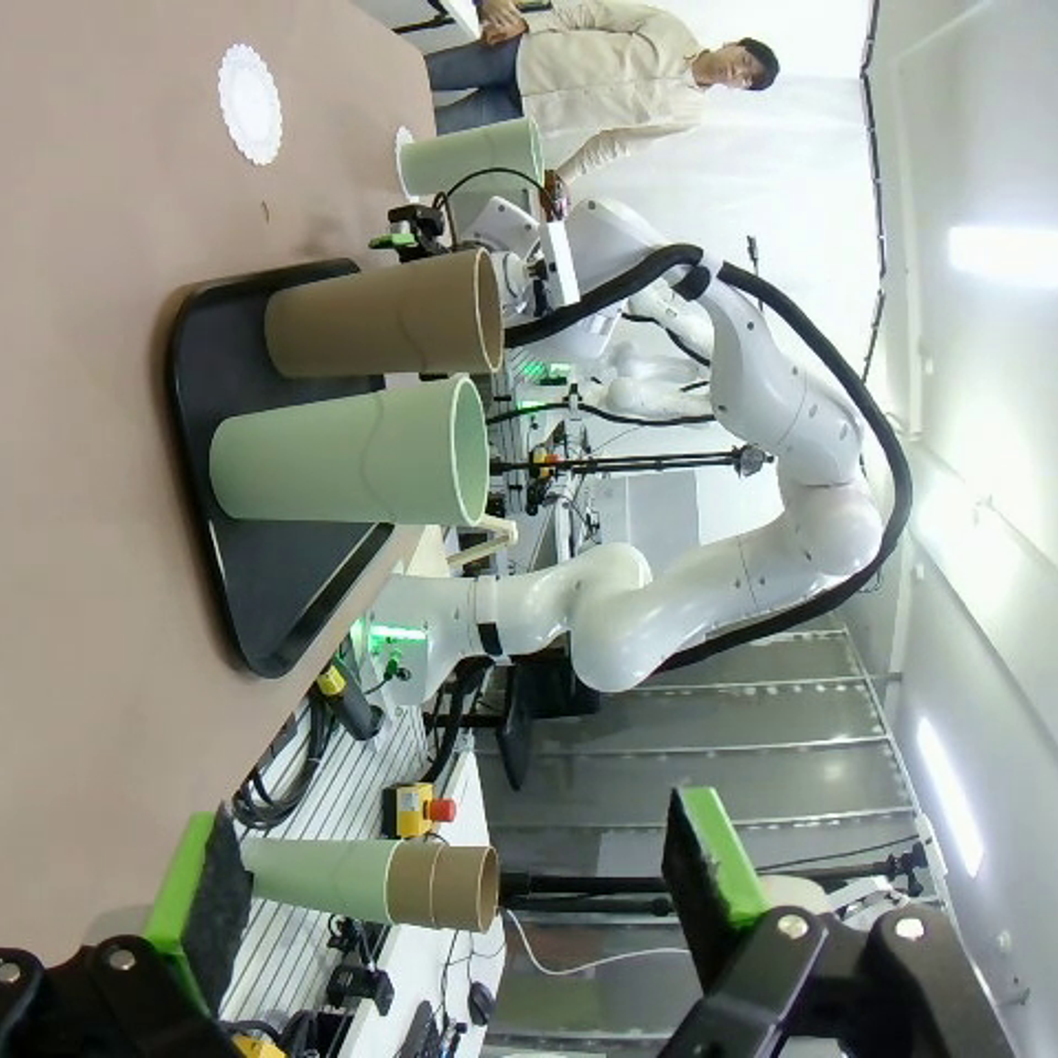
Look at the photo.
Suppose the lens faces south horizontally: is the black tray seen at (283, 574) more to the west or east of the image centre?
East
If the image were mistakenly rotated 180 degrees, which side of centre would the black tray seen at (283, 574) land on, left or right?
Right
